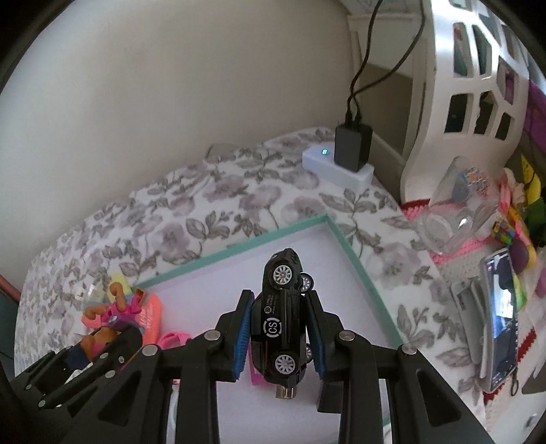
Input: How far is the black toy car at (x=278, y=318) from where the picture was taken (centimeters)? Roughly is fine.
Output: About 9 cm.
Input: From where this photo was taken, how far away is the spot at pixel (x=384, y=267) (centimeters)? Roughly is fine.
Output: 22 cm, roughly.
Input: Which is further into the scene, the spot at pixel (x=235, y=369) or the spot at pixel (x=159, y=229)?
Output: My answer is the spot at pixel (x=159, y=229).
